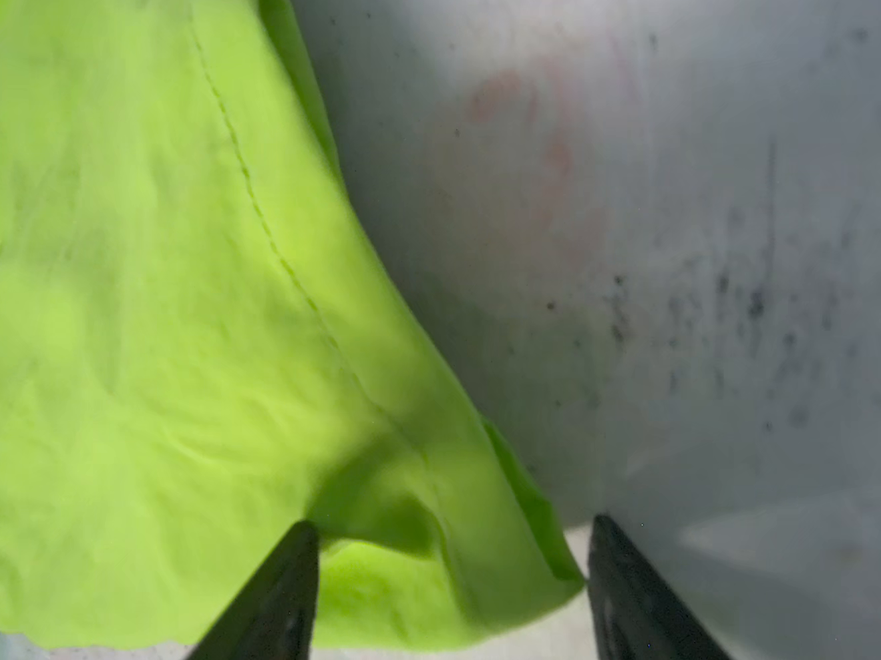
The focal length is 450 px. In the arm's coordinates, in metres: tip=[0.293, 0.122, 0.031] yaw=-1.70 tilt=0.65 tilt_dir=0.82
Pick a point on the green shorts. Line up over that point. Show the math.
Green shorts: pixel (106, 281)
Spot straight below the gripper: (440, 539)
Gap right in the picture ≈ -0.100 m
Gap up in the picture ≈ 0.047 m
Picture right, in the arm's axes = (cos(yaw), sin(yaw)) = (cos(-1.70), sin(-1.70)) = (-0.129, -0.992)
Picture up, in the arm's axes = (-sin(yaw), cos(yaw)) = (0.992, -0.129)
Move = gap right · picture right + gap up · picture up = -0.100 · (-0.129, -0.992) + 0.047 · (0.992, -0.129) = (0.060, 0.093) m
New position = tip + move = (0.293, 0.122) + (0.060, 0.093) = (0.353, 0.215) m
Length of the move = √(0.060² + 0.093²) = 0.111 m
Already lined up (within 0.02 m)? 0.111 ≥ 0.02, so no
